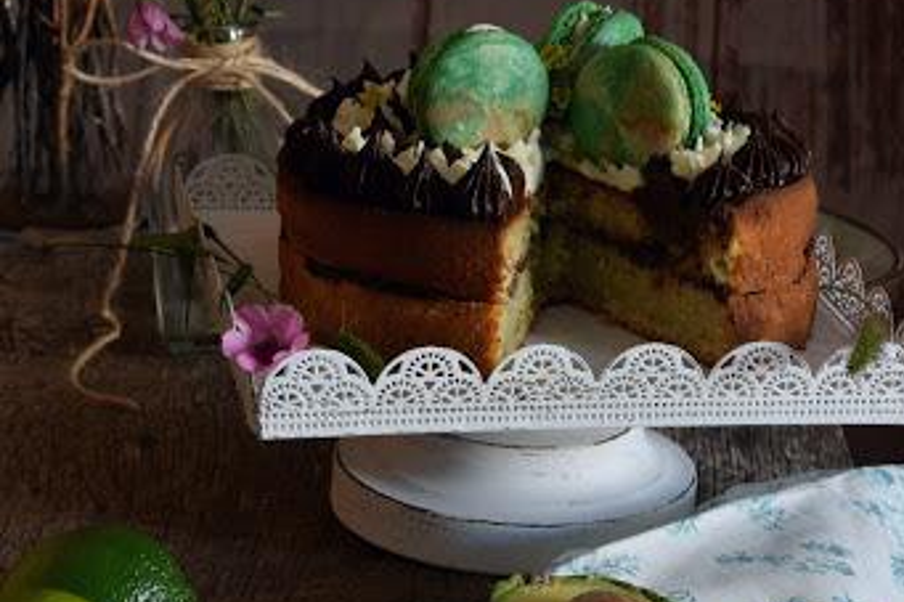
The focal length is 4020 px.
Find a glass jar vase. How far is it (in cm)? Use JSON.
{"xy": [181, 155], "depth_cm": 154.0}
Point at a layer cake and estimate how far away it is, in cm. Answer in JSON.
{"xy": [544, 200], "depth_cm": 141.2}
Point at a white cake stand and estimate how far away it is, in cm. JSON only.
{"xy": [542, 412], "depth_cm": 132.4}
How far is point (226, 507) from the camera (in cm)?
142.0
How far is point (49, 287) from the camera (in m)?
1.603
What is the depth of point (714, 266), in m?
1.363
